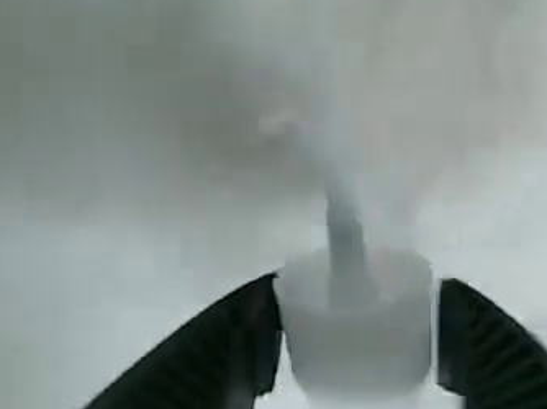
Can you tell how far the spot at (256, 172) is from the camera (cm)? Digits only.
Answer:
16
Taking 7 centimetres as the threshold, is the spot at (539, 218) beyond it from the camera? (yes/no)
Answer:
yes
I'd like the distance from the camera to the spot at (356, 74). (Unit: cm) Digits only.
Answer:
16
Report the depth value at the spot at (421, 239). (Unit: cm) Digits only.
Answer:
17
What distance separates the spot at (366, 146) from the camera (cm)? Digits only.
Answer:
16
